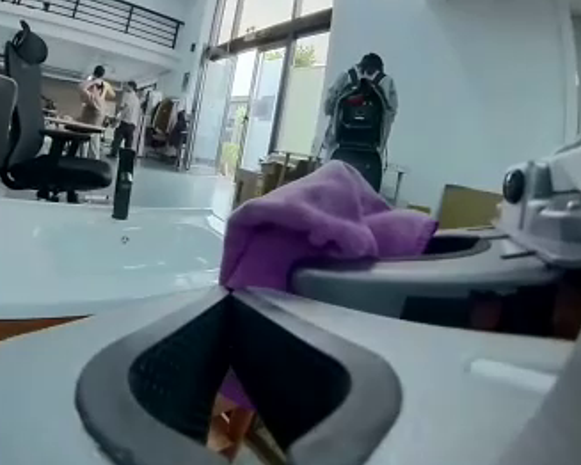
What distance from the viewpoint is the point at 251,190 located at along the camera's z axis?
248.8 centimetres

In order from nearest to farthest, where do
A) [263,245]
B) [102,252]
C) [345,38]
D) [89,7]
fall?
[263,245], [102,252], [345,38], [89,7]

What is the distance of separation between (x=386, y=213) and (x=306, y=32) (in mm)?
3975

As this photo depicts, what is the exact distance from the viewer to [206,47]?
13.702 ft

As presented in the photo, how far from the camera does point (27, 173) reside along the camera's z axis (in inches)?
32.49

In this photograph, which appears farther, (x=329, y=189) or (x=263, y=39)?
(x=263, y=39)

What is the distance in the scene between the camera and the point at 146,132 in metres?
4.41

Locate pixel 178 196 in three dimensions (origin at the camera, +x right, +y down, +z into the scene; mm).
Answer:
(-1523, -458, 3452)

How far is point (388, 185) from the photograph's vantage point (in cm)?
221.6

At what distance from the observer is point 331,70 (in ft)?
8.47

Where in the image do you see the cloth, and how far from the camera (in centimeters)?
(322, 222), 11.0 centimeters

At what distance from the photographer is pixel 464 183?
204.3cm

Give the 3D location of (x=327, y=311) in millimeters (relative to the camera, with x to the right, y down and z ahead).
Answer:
(13, 27, 97)

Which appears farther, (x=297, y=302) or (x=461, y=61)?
(x=461, y=61)

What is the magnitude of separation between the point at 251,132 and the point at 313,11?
2.03 meters

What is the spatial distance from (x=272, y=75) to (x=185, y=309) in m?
4.20

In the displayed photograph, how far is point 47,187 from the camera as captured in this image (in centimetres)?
91.0

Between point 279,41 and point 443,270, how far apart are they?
4294 millimetres
